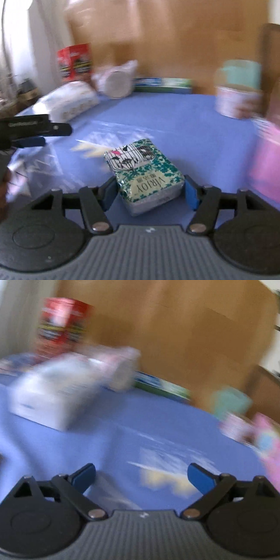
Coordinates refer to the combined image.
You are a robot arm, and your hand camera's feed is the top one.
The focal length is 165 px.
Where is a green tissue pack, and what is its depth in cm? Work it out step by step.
Location: (146, 173)
Edges: (118, 185), (170, 162)
Size in pixels = √((170 − 118)² + (185 − 162)²) = 57 px
Actual size ≈ 4.7 cm
Distance from the camera = focal length × actual size / size in pixels = 165 × 4.7 / 57 = 13.6 cm
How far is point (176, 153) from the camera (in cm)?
21.1
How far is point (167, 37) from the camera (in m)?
0.429
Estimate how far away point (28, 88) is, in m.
0.582
